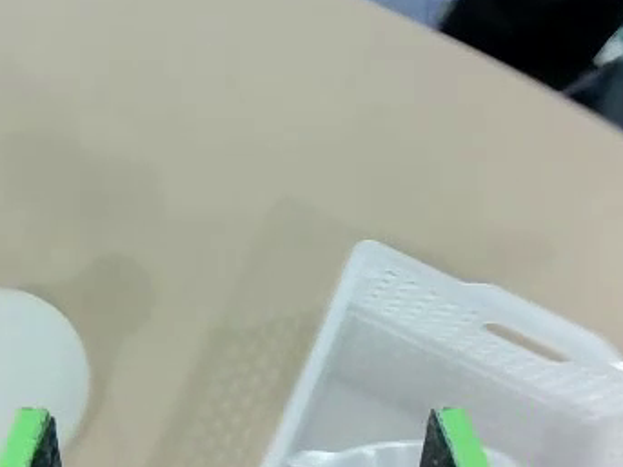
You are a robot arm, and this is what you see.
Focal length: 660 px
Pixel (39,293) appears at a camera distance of 36.6 cm.
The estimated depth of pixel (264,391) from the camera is 36.7 cm.
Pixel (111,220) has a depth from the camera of 38.7 cm.
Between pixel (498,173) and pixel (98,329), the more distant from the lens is pixel (498,173).
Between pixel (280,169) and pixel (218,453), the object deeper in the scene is pixel (280,169).
